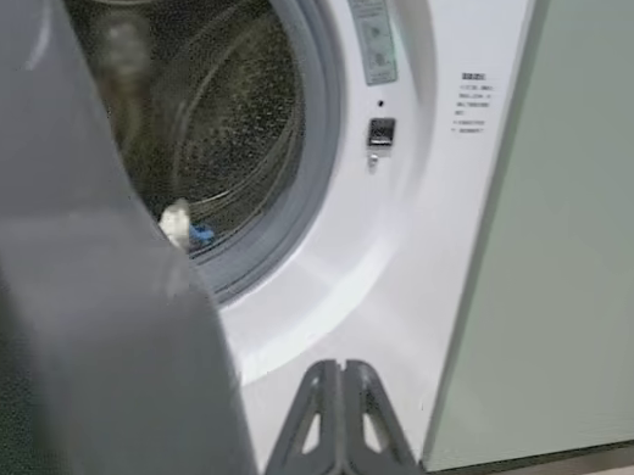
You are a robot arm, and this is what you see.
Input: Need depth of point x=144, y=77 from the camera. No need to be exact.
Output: 0.69 meters.
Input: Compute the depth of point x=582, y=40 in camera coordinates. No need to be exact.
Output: 0.46 meters.
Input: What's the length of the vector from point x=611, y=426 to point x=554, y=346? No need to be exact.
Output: 0.21 meters.
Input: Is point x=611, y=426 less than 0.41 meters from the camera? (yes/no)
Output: No.
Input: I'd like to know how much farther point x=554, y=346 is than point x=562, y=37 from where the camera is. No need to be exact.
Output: 0.17 meters.
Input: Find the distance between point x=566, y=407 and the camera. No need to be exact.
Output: 0.69 meters.
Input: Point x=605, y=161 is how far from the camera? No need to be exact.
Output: 0.53 meters.
